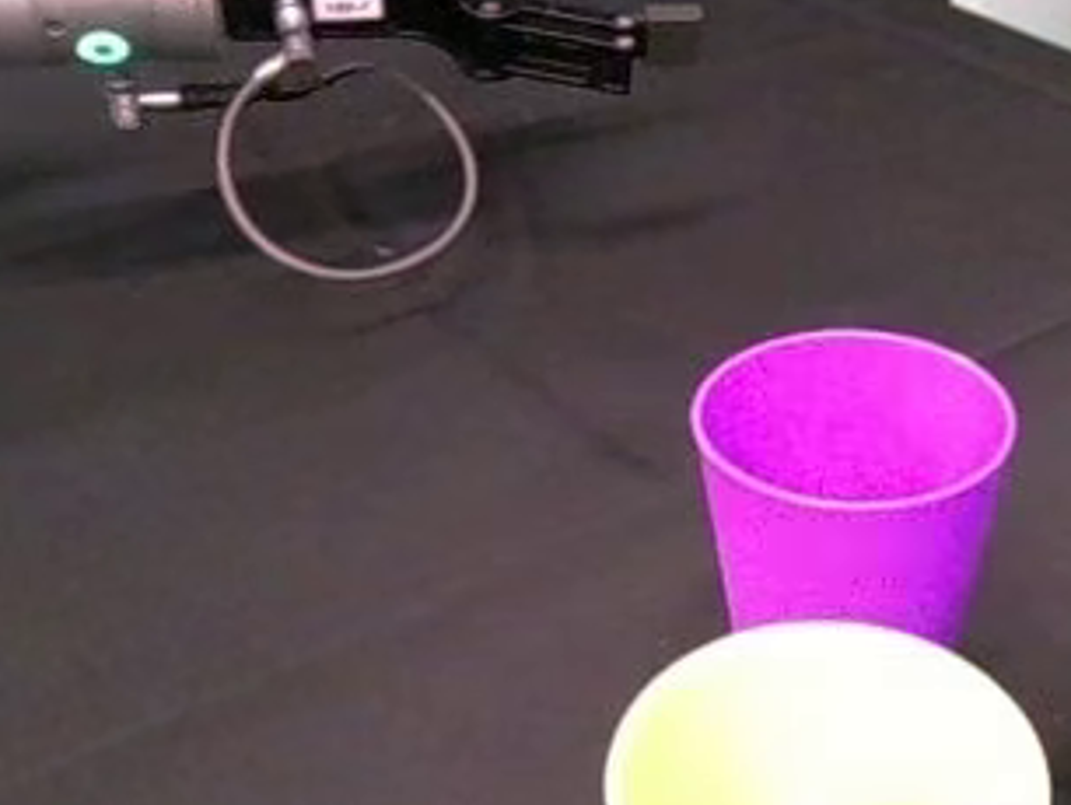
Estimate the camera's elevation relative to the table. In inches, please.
9.2
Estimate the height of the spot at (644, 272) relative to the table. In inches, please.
0.0
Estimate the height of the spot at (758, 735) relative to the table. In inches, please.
2.7
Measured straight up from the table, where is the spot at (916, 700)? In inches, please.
3.0
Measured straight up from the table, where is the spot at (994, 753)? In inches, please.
3.0
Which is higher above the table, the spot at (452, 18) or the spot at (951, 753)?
spot at (452, 18)
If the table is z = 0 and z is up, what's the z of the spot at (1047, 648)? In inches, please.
0.0
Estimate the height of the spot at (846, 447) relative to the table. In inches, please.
2.0
